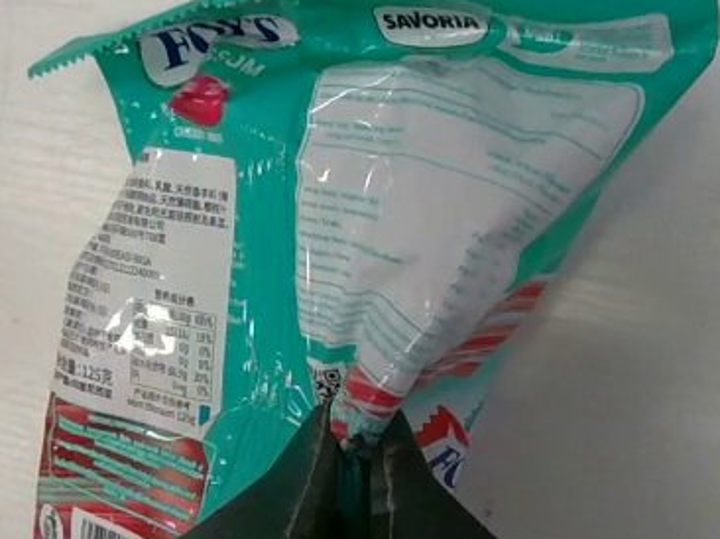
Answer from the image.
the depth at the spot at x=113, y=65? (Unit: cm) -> 17.3 cm
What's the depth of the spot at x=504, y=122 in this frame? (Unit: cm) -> 12.5 cm
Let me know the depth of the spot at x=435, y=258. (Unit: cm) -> 12.5 cm
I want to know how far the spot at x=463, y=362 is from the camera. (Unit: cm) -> 13.4 cm
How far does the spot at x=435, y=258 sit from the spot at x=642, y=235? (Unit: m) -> 0.050 m
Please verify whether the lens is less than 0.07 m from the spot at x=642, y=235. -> No
